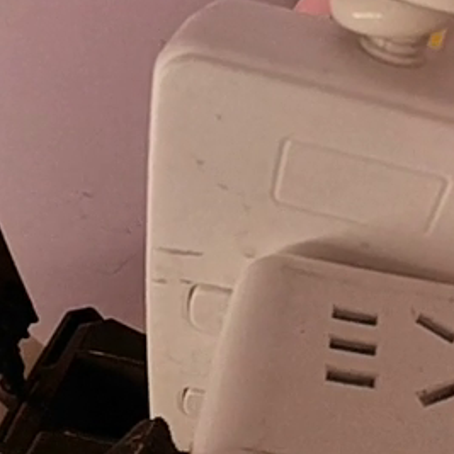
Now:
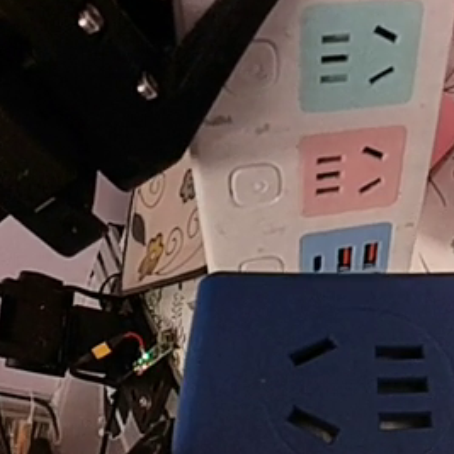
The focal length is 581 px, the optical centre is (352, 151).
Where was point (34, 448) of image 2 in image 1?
out of view
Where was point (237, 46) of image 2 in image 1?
moved
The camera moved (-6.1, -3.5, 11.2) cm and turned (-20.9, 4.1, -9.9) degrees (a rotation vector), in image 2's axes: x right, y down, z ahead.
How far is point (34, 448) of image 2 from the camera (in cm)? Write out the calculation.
In image 1: out of view, so can't triangulate
Estimated depth ≈ 67.7 cm
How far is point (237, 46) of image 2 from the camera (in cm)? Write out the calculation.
In image 1: it moved, so can't triangulate
Estimated depth ≈ 13.2 cm
